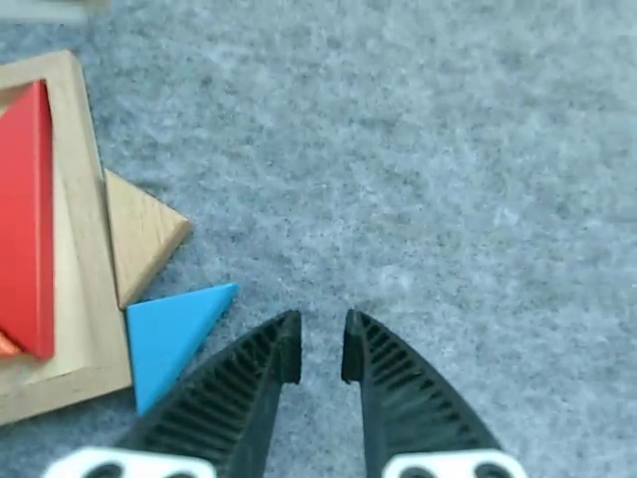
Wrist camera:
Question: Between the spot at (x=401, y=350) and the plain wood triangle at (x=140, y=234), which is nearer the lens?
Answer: In the depth comparison of the plain wood triangle at (x=140, y=234) and the spot at (x=401, y=350), the closer one is the spot at (x=401, y=350).

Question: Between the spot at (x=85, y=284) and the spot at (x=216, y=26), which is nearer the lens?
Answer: In the depth comparison of the spot at (x=216, y=26) and the spot at (x=85, y=284), the closer one is the spot at (x=85, y=284).

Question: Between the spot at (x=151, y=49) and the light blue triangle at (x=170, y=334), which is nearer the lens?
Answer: In the depth comparison of the light blue triangle at (x=170, y=334) and the spot at (x=151, y=49), the closer one is the light blue triangle at (x=170, y=334).

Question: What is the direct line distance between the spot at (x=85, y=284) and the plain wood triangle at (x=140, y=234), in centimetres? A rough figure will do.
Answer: The plain wood triangle at (x=140, y=234) lies at a distance from the spot at (x=85, y=284) of about 2 centimeters.

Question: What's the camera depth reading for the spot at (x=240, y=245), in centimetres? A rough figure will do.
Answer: The range from the camera to the spot at (x=240, y=245) is 15 centimeters.

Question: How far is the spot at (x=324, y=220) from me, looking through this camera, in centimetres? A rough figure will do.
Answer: From where the picture was taken, the spot at (x=324, y=220) is about 15 centimeters away.

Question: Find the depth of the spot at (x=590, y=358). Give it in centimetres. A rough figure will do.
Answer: In this image, the depth of the spot at (x=590, y=358) is roughly 14 centimeters.

